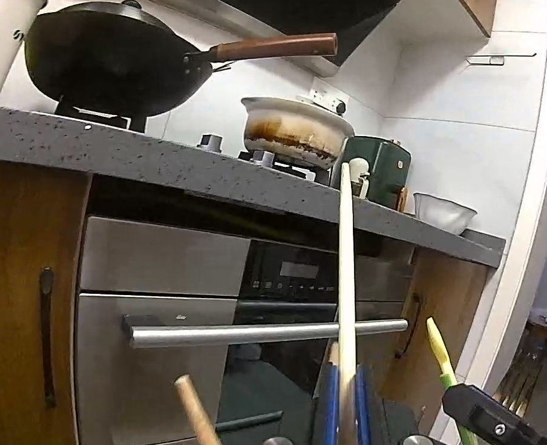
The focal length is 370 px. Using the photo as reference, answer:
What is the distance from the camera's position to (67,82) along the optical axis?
0.467 meters

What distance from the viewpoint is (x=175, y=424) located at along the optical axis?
432mm

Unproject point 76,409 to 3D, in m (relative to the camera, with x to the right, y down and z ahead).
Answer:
(-0.243, 0.200, 0.351)

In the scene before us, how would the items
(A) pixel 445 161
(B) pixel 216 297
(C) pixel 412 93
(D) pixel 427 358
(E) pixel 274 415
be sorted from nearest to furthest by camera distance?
(B) pixel 216 297
(E) pixel 274 415
(D) pixel 427 358
(A) pixel 445 161
(C) pixel 412 93

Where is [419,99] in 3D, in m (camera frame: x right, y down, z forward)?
(0.518, -0.477, 1.258)

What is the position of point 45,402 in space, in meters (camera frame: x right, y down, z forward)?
(-0.261, 0.176, 0.314)

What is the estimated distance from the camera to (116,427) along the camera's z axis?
380 millimetres

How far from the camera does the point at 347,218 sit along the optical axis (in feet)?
0.582

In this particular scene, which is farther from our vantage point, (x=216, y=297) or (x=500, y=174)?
(x=500, y=174)

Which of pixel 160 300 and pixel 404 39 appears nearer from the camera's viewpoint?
pixel 160 300

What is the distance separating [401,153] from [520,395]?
183.4 cm

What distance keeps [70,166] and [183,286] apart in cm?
19.0

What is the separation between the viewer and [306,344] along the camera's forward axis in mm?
549

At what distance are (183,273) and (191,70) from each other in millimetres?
307

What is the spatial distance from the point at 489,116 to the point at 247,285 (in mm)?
1009

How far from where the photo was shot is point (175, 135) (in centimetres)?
94.5

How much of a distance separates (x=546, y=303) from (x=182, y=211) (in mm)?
3507

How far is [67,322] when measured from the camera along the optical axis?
1.081ft

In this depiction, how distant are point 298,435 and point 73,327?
345 mm

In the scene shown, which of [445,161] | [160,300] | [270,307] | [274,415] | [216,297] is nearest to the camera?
[160,300]

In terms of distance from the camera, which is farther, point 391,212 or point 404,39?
point 404,39

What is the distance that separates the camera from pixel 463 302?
881mm

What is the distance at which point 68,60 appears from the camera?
0.438 meters
